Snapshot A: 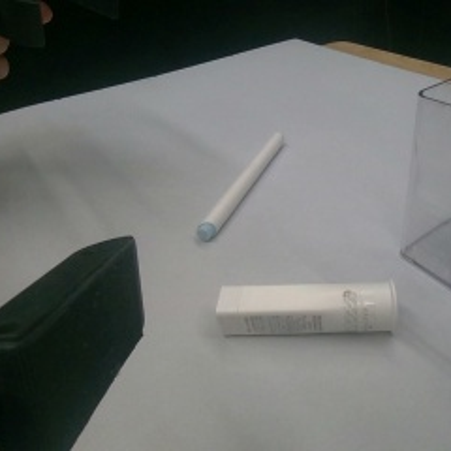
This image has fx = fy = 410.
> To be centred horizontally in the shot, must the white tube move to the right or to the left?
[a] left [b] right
a
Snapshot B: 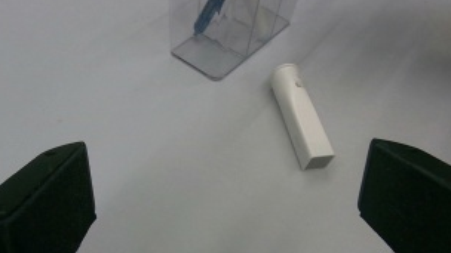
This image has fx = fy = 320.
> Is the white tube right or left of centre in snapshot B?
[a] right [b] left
a
